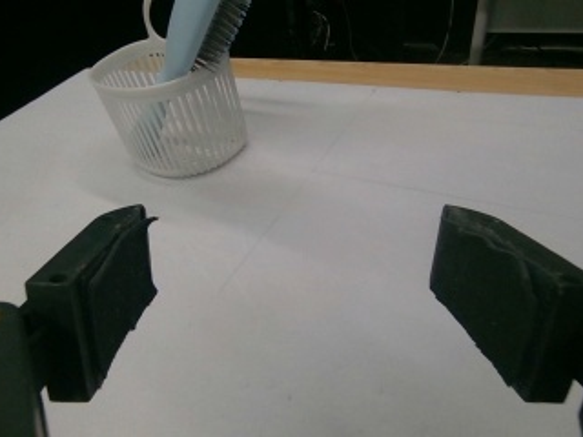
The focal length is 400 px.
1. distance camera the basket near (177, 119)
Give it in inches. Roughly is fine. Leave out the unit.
12
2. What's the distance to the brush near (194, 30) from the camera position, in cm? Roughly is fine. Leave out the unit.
26
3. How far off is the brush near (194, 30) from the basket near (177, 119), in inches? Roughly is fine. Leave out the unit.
3
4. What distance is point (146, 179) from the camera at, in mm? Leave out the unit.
369
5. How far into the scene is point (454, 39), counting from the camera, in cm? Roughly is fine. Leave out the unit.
164
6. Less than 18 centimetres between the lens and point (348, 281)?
No
